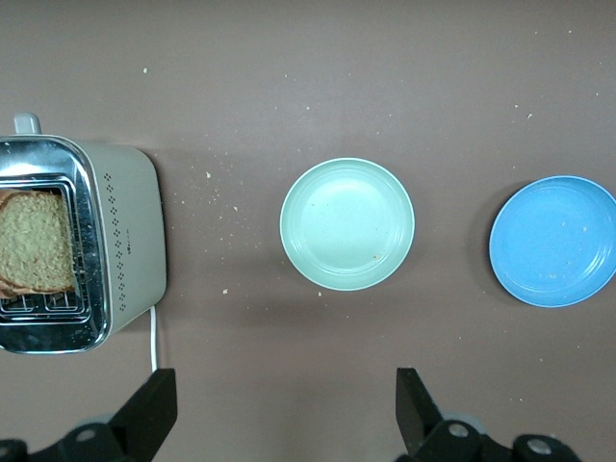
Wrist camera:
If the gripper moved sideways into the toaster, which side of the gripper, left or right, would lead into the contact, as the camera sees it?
left
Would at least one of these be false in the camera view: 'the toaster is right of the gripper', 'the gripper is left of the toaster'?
yes
